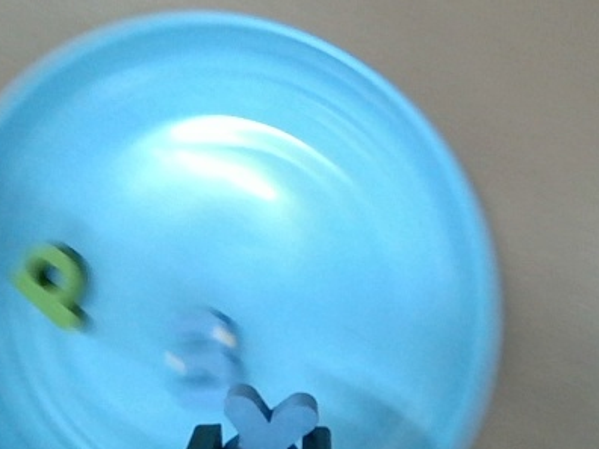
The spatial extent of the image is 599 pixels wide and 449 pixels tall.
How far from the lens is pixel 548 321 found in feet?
0.686

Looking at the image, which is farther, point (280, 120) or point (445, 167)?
point (280, 120)

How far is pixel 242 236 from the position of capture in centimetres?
21.8

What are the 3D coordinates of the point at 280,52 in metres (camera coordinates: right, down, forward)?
(-0.006, -0.057, 0.200)

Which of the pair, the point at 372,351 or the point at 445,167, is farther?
the point at 372,351

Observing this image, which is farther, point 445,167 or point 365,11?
point 365,11

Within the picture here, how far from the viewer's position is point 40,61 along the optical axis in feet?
0.753

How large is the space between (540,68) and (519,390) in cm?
11.5

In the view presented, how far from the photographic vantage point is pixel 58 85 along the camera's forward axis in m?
0.210

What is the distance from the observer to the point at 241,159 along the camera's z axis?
0.711 feet

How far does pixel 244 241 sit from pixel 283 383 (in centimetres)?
5.5

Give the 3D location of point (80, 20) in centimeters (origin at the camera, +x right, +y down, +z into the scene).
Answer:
(-8.3, -7.8, 22.7)

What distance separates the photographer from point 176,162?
0.220 metres

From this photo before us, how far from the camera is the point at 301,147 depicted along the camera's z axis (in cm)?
21.1

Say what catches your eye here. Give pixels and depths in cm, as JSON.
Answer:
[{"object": "blue letter", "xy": [204, 346], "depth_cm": 21.7}, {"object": "blue plate", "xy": [307, 224], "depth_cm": 21.4}]

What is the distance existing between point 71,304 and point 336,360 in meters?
0.103

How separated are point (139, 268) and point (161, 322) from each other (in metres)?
0.022

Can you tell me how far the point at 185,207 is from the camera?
0.220 metres
